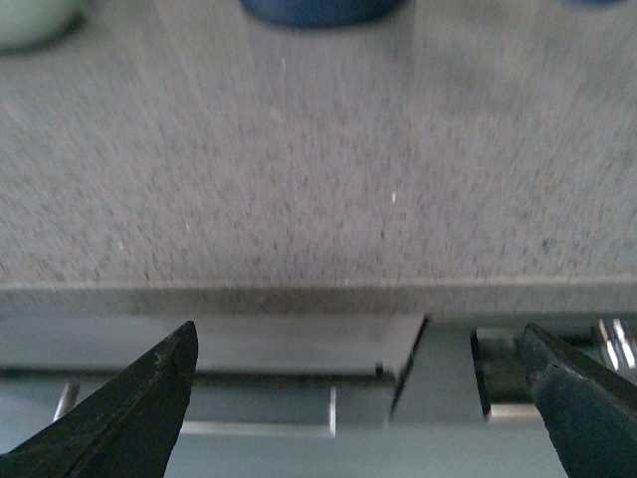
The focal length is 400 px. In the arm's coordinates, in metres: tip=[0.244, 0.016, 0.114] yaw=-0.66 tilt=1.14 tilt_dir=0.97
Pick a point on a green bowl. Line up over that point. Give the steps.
Green bowl: at (30, 20)
Spot straight below the gripper: (358, 404)
Offset right in the image ≈ -0.233 m
Offset up in the image ≈ 0.267 m
Image right, in the arm's axes = (cos(yaw), sin(yaw)) = (cos(-0.66), sin(-0.66)) = (0.790, -0.613)
Image up, in the arm's axes = (-sin(yaw), cos(yaw)) = (0.613, 0.790)
Move = offset right · image right + offset up · image up = -0.233 · (0.790, -0.613) + 0.267 · (0.613, 0.790) = (-0.020, 0.354) m
Goal = tip + move = (0.244, 0.016) + (-0.020, 0.354) = (0.224, 0.370) m
Length of the move = √((-0.020)² + 0.354²) = 0.355 m
Lined up to begin with (within 0.02 m)? 0.355 ≥ 0.02, so no
